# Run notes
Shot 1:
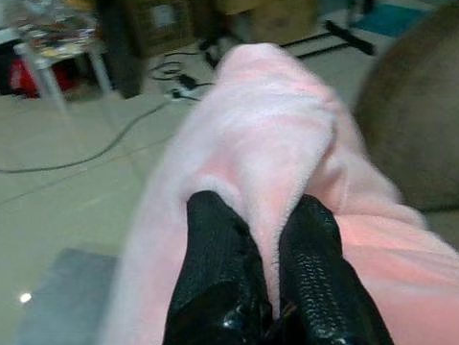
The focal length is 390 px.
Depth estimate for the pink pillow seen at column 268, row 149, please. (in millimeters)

92

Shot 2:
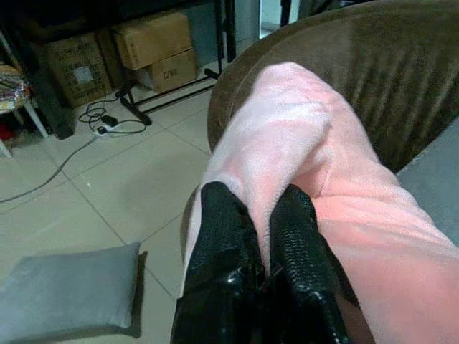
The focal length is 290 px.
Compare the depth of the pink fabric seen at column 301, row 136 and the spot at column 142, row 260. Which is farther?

spot at column 142, row 260

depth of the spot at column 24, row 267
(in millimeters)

906

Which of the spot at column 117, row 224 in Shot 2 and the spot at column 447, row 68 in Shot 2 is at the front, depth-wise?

spot at column 447, row 68 in Shot 2

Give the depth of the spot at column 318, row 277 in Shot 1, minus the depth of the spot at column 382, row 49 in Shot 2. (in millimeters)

-571

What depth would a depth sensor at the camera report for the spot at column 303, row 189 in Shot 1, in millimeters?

83

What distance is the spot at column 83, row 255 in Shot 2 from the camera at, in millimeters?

933

